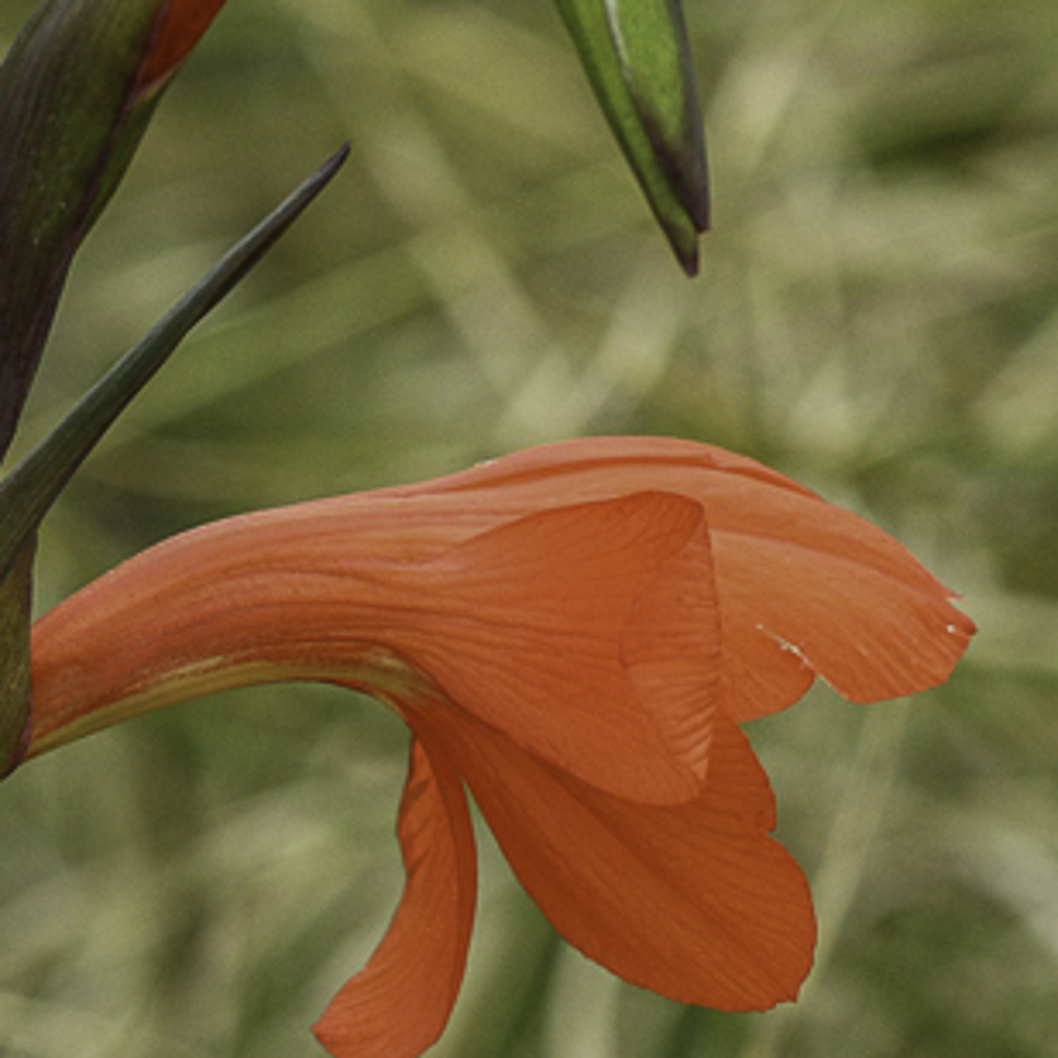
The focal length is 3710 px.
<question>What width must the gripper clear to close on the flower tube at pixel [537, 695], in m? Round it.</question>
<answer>about 0.05 m</answer>
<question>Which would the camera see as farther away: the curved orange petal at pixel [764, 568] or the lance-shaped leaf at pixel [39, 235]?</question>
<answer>the curved orange petal</answer>
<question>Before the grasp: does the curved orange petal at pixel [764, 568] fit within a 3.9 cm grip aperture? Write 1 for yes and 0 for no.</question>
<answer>1</answer>
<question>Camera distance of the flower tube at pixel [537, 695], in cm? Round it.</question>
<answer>about 26 cm</answer>
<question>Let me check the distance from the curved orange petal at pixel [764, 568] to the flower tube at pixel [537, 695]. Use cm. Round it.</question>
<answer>about 2 cm</answer>
